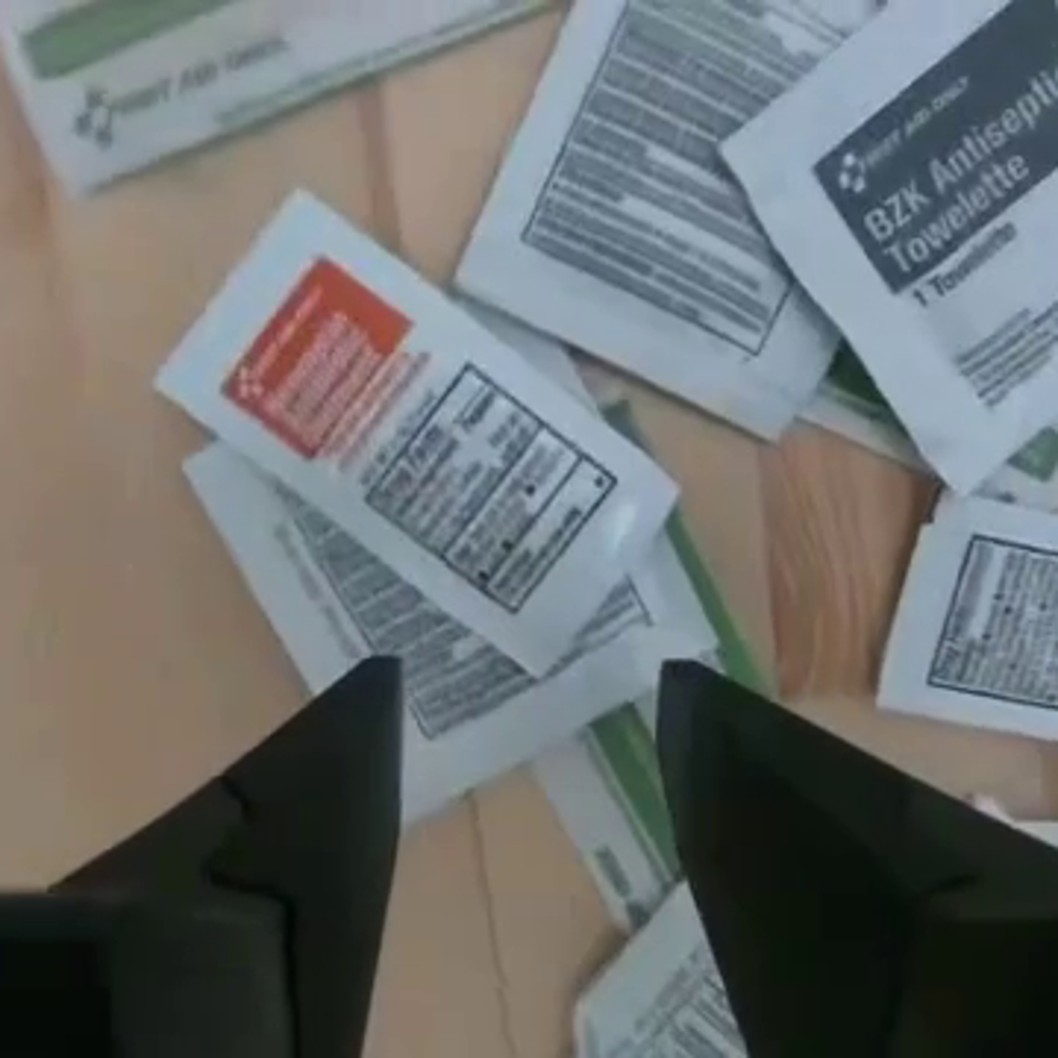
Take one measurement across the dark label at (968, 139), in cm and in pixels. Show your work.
Actual size ~ 2.0 cm
Edges: (920, 80), (1017, 198)
Apparent size = sqrt((1017 - 920)**2 + (198 - 80)**2) = 153 px
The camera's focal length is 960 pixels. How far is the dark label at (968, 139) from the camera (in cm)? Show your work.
Distance = focal length * actual size / apparent size = 960 * 2.0 / 153 = 12.5 cm
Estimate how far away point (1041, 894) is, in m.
0.06
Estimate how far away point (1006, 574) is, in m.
0.13
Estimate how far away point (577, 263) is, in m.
0.12
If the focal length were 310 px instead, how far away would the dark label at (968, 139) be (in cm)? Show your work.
Distance = focal length * actual size / apparent size = 310 * 2.0 / 153 = 4.1 cm
